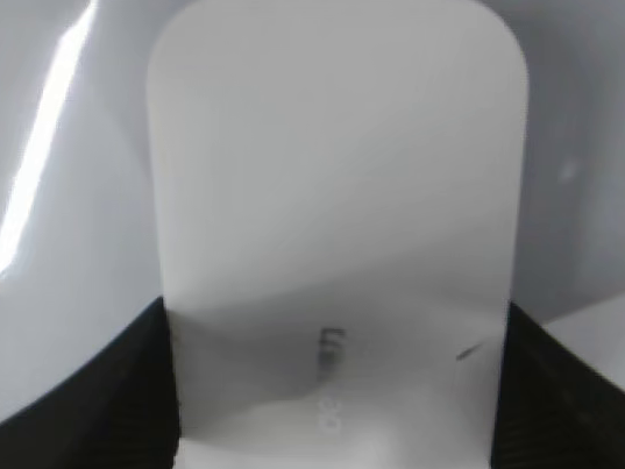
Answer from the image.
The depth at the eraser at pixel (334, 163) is 10 cm.
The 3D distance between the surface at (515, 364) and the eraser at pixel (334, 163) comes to 4 cm.
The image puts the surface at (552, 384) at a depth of 8 cm.
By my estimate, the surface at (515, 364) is 9 cm from the camera.
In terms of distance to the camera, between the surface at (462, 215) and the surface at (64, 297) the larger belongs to the surface at (64, 297).
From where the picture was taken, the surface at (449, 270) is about 10 cm away.
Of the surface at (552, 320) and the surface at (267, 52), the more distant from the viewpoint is the surface at (552, 320).
